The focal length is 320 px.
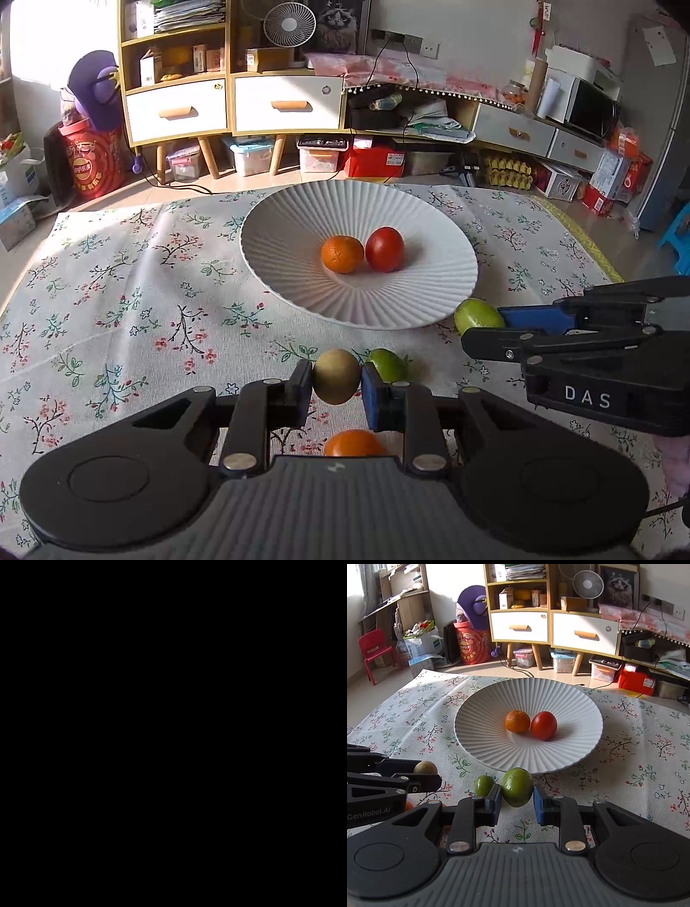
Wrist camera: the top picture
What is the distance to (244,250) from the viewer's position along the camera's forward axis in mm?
241

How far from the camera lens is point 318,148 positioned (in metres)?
1.092

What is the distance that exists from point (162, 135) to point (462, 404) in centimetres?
119.0

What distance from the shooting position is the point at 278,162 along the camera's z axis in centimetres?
110.9

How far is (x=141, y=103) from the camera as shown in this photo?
790 mm

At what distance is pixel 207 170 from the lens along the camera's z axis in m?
1.112

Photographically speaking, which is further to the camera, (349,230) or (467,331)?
(349,230)

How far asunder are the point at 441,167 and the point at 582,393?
1339 millimetres

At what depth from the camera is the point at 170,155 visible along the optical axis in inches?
39.40

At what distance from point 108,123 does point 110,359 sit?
3.705 feet

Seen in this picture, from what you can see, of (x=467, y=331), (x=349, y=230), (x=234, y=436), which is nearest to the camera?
(x=234, y=436)

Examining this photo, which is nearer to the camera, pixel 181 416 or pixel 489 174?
pixel 181 416

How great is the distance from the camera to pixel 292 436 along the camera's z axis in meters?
0.189

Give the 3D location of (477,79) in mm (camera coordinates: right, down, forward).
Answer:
(659, -1003, 1134)

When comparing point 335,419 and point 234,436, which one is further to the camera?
point 335,419

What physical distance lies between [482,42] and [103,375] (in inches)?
66.40

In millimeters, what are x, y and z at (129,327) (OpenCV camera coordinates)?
(-173, 28, 229)

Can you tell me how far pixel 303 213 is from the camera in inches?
12.48

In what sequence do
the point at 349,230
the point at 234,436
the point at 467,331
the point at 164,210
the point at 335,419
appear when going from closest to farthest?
the point at 234,436 < the point at 467,331 < the point at 335,419 < the point at 349,230 < the point at 164,210

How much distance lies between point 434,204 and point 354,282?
200 millimetres

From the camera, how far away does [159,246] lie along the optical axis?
29.6 cm

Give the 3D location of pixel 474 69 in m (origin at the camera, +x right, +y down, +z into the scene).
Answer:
(0.643, -1.038, 1.103)

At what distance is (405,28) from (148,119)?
3.494ft
